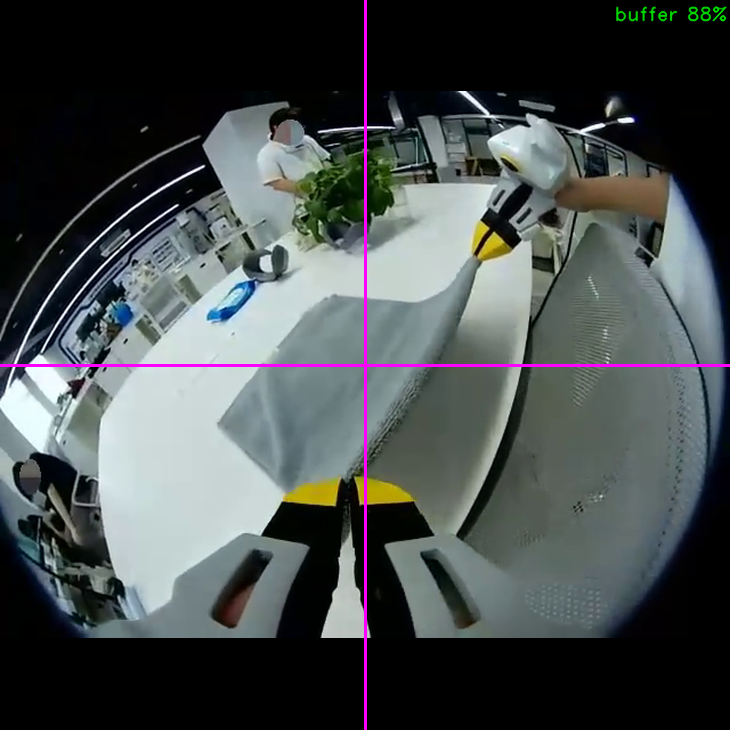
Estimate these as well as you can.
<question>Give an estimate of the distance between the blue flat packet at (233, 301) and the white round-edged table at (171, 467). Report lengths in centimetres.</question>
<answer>50</answer>
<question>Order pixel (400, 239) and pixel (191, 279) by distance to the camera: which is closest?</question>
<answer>pixel (400, 239)</answer>
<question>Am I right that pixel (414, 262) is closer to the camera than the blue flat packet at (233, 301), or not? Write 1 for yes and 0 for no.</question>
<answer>1</answer>
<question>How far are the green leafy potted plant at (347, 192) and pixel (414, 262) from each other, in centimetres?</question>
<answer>33</answer>
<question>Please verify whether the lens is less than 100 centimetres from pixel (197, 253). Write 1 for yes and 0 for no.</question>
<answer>0</answer>
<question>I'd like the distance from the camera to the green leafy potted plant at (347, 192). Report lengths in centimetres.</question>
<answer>58</answer>
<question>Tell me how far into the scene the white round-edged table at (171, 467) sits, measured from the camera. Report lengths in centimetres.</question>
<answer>32</answer>
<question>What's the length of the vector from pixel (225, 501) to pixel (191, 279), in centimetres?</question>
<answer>273</answer>
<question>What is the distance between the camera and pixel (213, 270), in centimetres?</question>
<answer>224</answer>
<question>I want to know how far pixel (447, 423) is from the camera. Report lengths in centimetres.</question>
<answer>25</answer>
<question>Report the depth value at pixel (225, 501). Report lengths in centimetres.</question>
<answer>26</answer>
